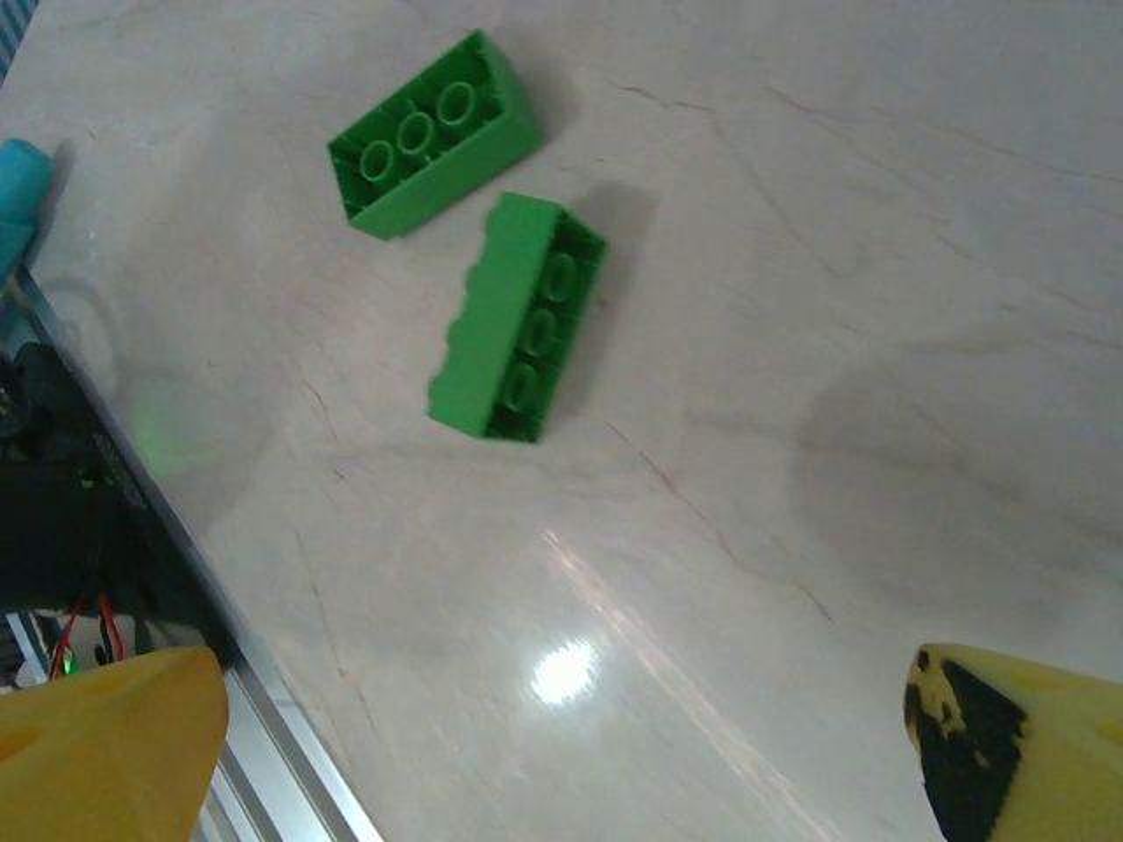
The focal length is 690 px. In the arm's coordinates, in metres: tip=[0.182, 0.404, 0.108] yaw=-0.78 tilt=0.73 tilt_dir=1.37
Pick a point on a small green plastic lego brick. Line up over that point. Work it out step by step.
Small green plastic lego brick: pixel (458, 123)
Going straight down, the gripper lands at: (724, 600)
Offset right in the picture ≈ -0.066 m
Offset up in the picture ≈ 0.136 m
Picture right, in the arm's axes = (cos(yaw), sin(yaw)) = (cos(-0.78), sin(-0.78)) = (0.711, -0.703)
Picture up, in the arm's axes = (-sin(yaw), cos(yaw)) = (0.703, 0.711)
Move = offset right · picture right + offset up · picture up = -0.066 · (0.711, -0.703) + 0.136 · (0.703, 0.711) = (0.049, 0.143) m
Target = tip + move = (0.182, 0.404) + (0.049, 0.143) = (0.231, 0.547) m
Distance to move = √(0.049² + 0.143²) = 0.151 m
Lined up before the move (within 0.02 m)? 0.151 ≥ 0.02, so no
